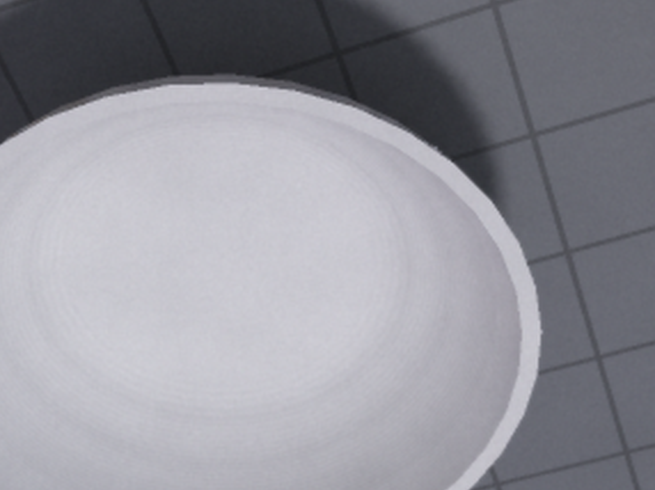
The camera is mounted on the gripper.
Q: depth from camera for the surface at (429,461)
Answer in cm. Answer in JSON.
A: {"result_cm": 26.0}
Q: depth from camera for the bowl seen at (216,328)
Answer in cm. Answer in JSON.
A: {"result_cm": 26.4}
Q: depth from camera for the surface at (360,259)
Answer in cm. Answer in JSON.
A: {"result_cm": 25.7}
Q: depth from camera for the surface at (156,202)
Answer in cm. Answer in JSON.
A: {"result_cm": 24.7}
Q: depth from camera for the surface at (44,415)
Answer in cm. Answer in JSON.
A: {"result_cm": 26.2}
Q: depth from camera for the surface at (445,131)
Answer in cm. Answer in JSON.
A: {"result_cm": 24.7}
